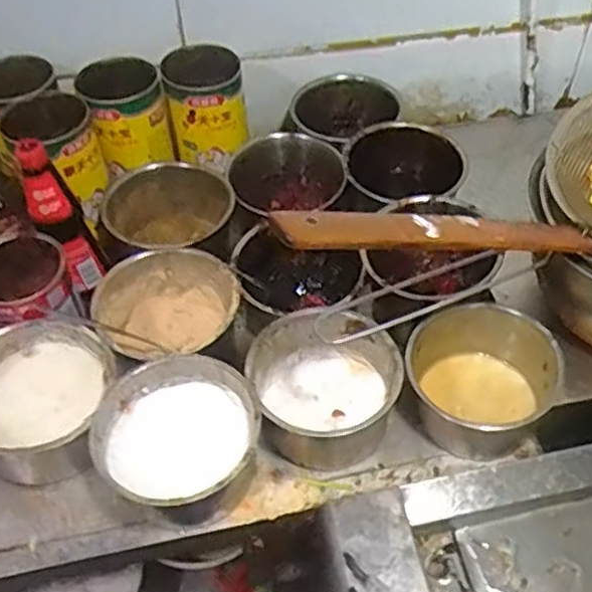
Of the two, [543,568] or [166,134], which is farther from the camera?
[166,134]

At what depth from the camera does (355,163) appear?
936mm

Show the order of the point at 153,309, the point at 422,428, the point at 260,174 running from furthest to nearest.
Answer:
the point at 260,174
the point at 153,309
the point at 422,428

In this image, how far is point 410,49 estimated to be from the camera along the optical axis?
1.060m

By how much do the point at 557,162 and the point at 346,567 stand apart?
0.480 m

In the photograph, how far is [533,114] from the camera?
1161 millimetres

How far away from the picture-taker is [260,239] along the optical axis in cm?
88.6

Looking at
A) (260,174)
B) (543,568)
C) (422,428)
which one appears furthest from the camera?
(260,174)

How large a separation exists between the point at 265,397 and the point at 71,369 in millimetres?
207

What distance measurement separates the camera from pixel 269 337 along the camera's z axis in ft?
2.529

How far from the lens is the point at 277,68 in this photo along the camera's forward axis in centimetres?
104.5

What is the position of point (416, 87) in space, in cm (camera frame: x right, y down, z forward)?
(18.6, -32.0, 111.0)

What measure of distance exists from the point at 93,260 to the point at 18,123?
18.0cm

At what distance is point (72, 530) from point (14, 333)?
0.695 feet

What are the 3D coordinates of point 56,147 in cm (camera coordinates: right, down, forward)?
(-26.7, -16.7, 82.8)

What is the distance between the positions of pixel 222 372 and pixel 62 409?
0.175 m

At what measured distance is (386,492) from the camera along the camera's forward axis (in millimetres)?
724

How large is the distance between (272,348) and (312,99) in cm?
45.6

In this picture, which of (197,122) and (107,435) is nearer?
(107,435)

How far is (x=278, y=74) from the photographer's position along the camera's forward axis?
1.050m

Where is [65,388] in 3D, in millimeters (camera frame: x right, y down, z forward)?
(-239, 96, 768)

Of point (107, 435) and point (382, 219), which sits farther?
point (107, 435)

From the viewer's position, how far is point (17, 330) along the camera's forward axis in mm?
776
